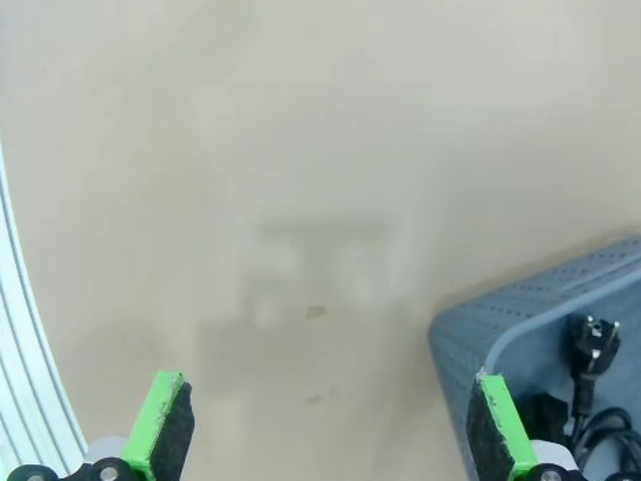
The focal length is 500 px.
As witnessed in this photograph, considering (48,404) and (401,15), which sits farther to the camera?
(48,404)

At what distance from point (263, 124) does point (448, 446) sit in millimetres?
259

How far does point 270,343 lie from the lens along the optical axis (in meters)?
0.322

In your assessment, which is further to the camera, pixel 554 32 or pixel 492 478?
pixel 554 32

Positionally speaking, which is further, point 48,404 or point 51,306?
point 48,404

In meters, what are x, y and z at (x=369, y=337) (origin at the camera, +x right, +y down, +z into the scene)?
(0.032, 0.065, 0.325)

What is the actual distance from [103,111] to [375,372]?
0.261 meters

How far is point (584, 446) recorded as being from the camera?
27.7 centimetres

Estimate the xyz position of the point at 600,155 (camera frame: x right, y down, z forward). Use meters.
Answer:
(0.214, -0.067, 0.336)

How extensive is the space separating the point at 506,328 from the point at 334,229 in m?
0.144

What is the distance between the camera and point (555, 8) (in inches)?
13.27

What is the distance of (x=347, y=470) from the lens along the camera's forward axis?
322mm

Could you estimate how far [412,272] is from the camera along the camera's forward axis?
32.7 centimetres

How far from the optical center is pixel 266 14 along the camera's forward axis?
1.074ft

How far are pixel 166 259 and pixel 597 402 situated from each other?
0.335 m

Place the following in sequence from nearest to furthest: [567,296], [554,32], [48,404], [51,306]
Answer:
[567,296], [51,306], [554,32], [48,404]

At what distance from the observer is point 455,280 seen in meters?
0.329

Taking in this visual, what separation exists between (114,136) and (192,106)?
59 millimetres

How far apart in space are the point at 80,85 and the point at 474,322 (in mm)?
309

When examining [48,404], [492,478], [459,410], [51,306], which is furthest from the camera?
[48,404]

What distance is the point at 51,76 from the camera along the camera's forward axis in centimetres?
32.0

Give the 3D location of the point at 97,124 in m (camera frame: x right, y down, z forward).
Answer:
(-0.158, -0.081, 0.321)

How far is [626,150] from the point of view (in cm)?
33.7
